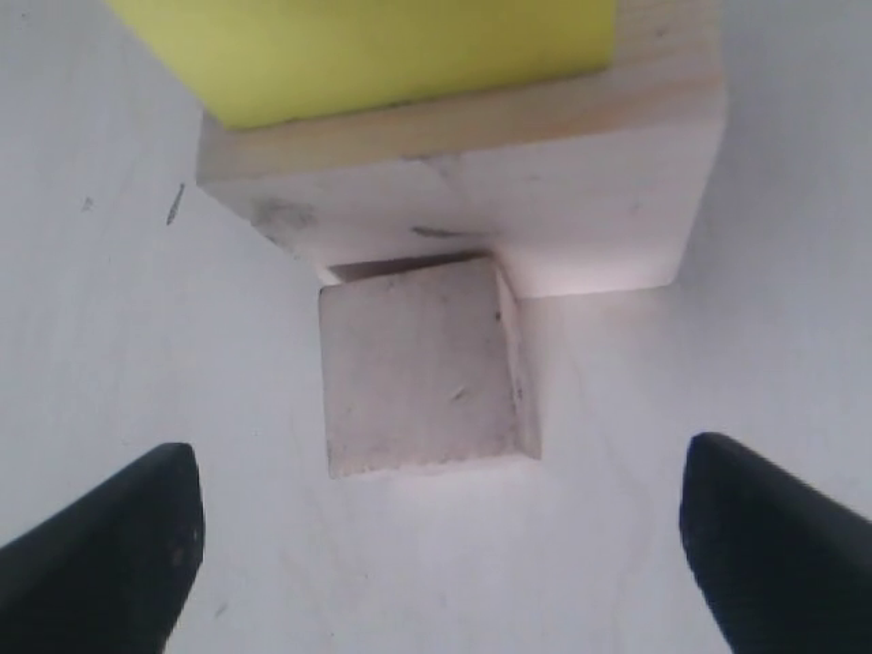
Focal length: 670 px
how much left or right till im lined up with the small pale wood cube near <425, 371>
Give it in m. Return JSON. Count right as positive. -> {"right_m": -0.003}
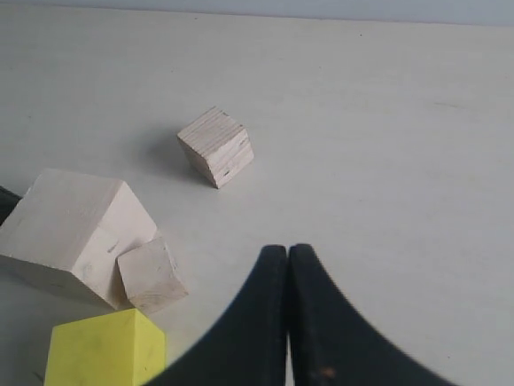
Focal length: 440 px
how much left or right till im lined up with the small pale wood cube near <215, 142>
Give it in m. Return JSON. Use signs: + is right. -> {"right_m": -0.061}
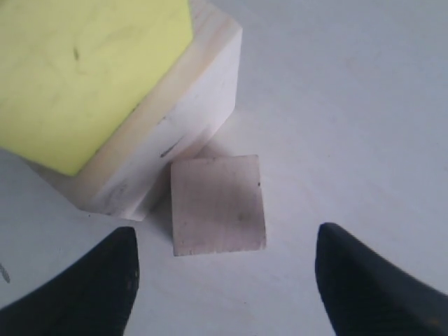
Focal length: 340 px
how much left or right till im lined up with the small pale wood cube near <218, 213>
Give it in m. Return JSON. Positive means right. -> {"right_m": -0.003}
